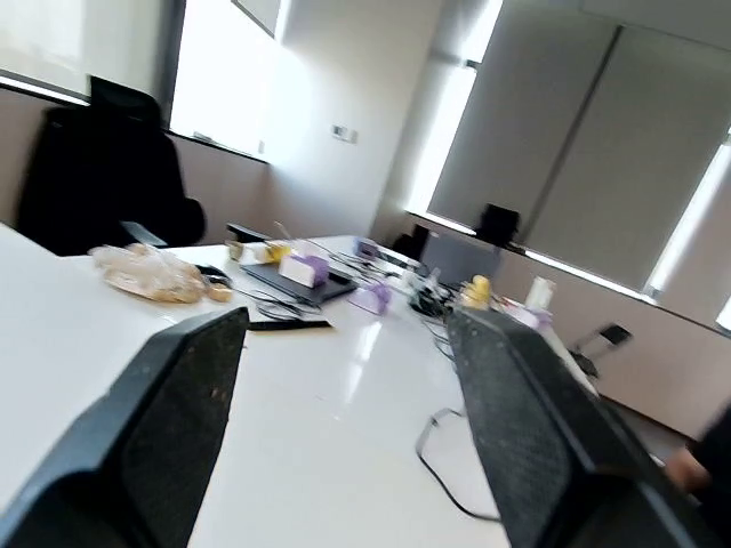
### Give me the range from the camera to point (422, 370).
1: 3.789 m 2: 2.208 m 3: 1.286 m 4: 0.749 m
4

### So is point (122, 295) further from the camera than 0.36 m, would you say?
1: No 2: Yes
2

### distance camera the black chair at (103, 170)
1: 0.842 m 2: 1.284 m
2

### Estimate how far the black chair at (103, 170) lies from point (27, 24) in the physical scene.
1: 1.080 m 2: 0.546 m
2

